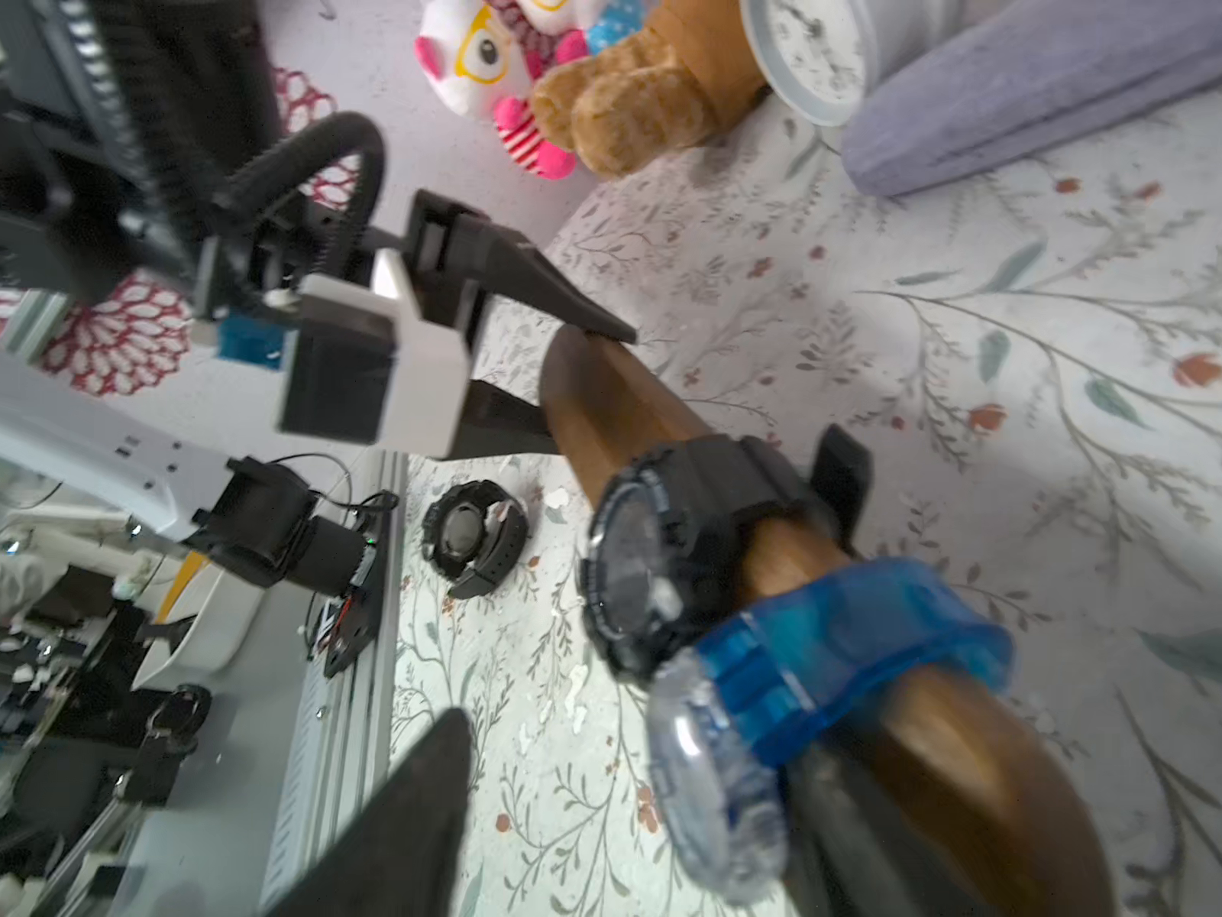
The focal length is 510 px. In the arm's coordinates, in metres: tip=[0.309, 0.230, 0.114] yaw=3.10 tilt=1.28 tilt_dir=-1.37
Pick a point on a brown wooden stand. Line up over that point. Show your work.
Brown wooden stand: pixel (970, 775)
Spot straight below the gripper: (851, 822)
Gap right in the picture: about 0.050 m
Gap up in the picture: about -0.008 m (as if seen from straight overhead; perspective puts the point's pixel above the landing spot)
Picture right, in the arm's axes = (cos(yaw), sin(yaw)) = (cos(3.10), sin(3.10)) = (-0.999, 0.042)
Picture up, in the arm's axes = (-sin(yaw), cos(yaw)) = (-0.042, -0.999)
Move = gap right * picture right + gap up * picture up = 0.050 * (-0.999, 0.042) + (-0.008) * (-0.042, -0.999) = (-0.050, 0.010) m
Goal = tip + move = (0.309, 0.230) + (-0.050, 0.010) = (0.259, 0.240) m
Length of the move = sqrt((-0.050)^2 + 0.010^2) = 0.051 m
Lined up already (within 0.02 m)? 0.051 >= 0.02, so no
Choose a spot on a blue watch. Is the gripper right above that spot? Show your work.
Blue watch: pixel (751, 692)
Spot straight below the gripper: (851, 822)
Gap right in the picture: about 0.028 m (as if seen from straight overhead; perspective puts the point's pixel left of the landing spot)
Gap up in the picture: about 0.002 m
Picture right, in the arm's axes = (cos(yaw), sin(yaw)) = (cos(3.10), sin(3.10)) = (-0.999, 0.042)
Picture up, in the arm's axes = (-sin(yaw), cos(yaw)) = (-0.042, -0.999)
Move = gap right * picture right + gap up * picture up = 0.028 * (-0.999, 0.042) + 0.002 * (-0.042, -0.999) = (-0.028, -0.001) m
Goal = tip + move = (0.309, 0.230) + (-0.028, -0.001) = (0.281, 0.229) m
Length of the move = sqrt((-0.028)^2 + (-0.001)^2) = 0.028 m
Lined up (within 0.02 m)? 0.028 >= 0.02, so no
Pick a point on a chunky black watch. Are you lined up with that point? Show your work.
Chunky black watch: pixel (476, 526)
Spot straight below the gripper: (851, 822)
Gap right in the picture: about -0.226 m
Gap up in the picture: about 0.190 m
Picture right, in the arm's axes = (cos(yaw), sin(yaw)) = (cos(3.10), sin(3.10)) = (-0.999, 0.042)
Picture up, in the arm's axes = (-sin(yaw), cos(yaw)) = (-0.042, -0.999)
Move = gap right * picture right + gap up * picture up = -0.226 * (-0.999, 0.042) + 0.190 * (-0.042, -0.999) = (0.218, -0.199) m
Goal = tip + move = (0.309, 0.230) + (0.218, -0.199) = (0.527, 0.031) m
Length of the move = sqrt(0.218^2 + (-0.199)^2) = 0.295 m
Lined up (within 0.02 m)? 0.295 >= 0.02, so no
